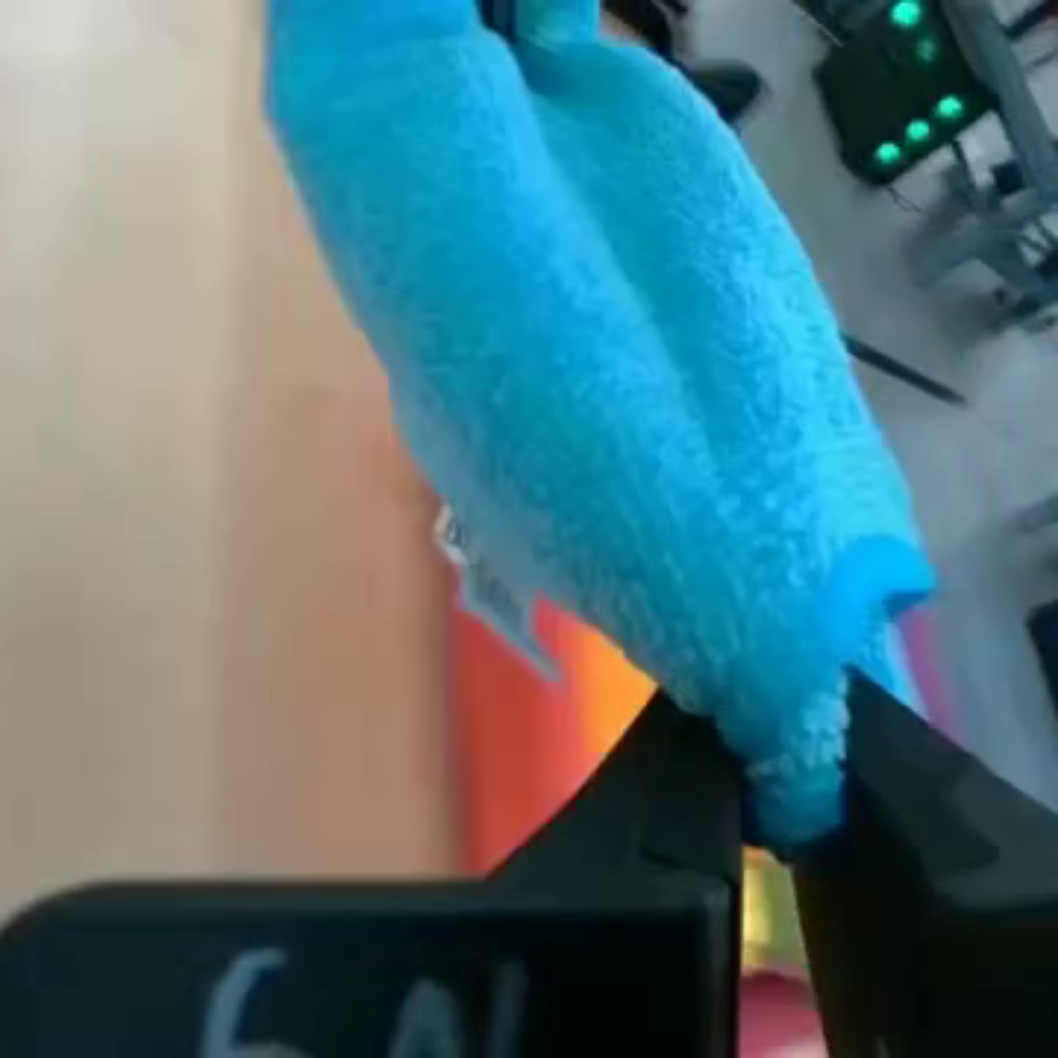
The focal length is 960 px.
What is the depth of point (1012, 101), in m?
2.44
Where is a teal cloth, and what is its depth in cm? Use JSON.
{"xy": [565, 254], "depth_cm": 9.0}
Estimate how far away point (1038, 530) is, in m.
2.88
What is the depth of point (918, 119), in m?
2.38
